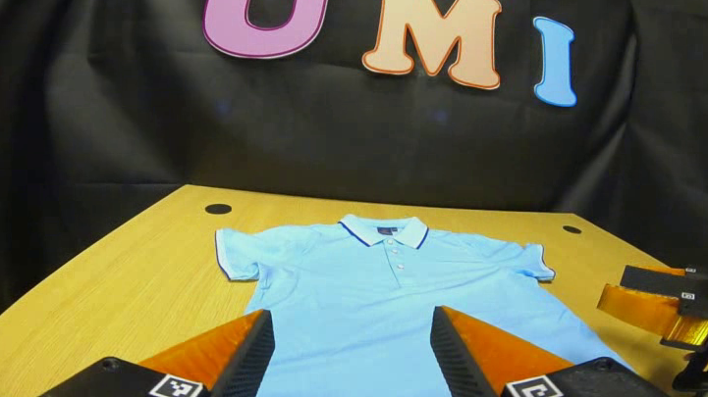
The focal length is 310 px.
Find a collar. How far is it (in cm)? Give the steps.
Location: (363, 227)
Edges: (345, 229), (427, 233)
Apparent size = √((427 - 345)² + (233 - 229)²) = 82 px
True size ≈ 13.4 cm
Distance from the camera = focal length × true size / apparent size = 310 × 13.4 / 82 = 50.7 cm
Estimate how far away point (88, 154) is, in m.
0.515
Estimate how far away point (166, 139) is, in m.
0.591
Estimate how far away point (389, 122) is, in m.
0.642
